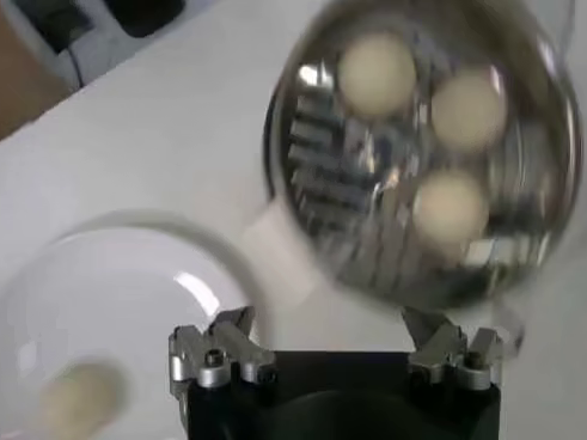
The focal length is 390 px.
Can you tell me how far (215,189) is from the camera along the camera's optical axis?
50.7 centimetres

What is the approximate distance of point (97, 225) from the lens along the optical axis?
1.591ft

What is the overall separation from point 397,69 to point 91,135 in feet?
1.20

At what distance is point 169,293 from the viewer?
49.6cm

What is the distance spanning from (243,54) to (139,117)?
0.510 feet

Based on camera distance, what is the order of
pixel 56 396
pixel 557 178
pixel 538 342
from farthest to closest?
pixel 538 342 > pixel 56 396 > pixel 557 178

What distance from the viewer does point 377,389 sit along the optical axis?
0.14m

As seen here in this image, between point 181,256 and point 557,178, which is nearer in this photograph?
point 557,178

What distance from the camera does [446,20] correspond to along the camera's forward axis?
1.326 feet

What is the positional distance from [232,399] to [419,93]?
0.38 metres

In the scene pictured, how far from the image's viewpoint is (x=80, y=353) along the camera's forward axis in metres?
0.48

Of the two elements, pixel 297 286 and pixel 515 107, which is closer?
pixel 515 107

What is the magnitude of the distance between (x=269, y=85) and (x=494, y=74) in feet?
0.89

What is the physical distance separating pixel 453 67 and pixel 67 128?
1.478 ft

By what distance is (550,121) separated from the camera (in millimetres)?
391

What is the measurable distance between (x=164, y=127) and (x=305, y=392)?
17.04 inches

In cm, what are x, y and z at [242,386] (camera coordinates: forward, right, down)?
(14.3, -1.9, 6.1)

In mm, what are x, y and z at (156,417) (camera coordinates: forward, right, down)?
(495, -172, 248)

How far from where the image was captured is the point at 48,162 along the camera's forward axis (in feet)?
1.56

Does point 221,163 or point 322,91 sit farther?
point 221,163

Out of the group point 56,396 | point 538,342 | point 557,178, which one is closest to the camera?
point 557,178

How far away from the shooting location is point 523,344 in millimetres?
584

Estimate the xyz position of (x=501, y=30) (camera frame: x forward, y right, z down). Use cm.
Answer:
(39.1, 21.4, -19.5)
